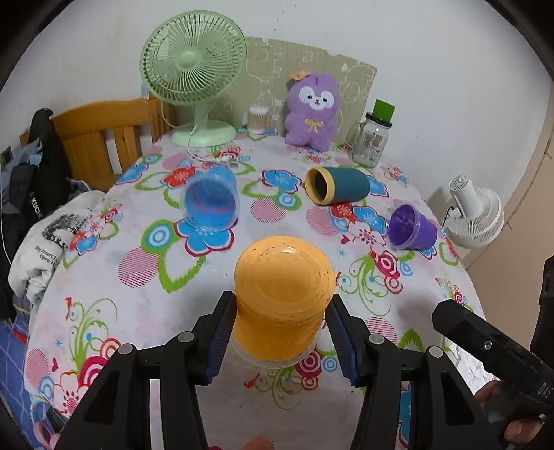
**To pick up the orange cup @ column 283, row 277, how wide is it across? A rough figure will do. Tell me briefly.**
About 44 mm across.

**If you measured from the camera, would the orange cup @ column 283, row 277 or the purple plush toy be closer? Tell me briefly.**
The orange cup.

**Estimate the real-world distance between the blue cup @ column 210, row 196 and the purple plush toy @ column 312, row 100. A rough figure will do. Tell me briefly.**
roughly 361 mm

